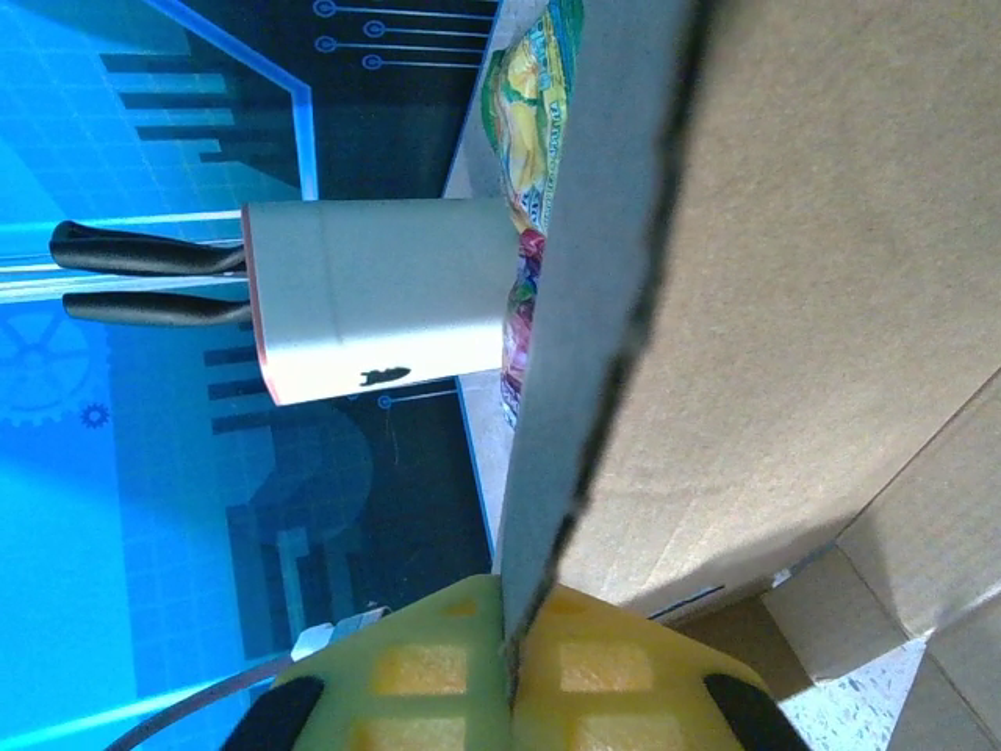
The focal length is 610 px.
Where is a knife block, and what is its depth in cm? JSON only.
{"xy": [377, 293], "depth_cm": 42.6}
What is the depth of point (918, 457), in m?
0.173
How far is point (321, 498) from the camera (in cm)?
74.6
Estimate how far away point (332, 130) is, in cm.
60.6
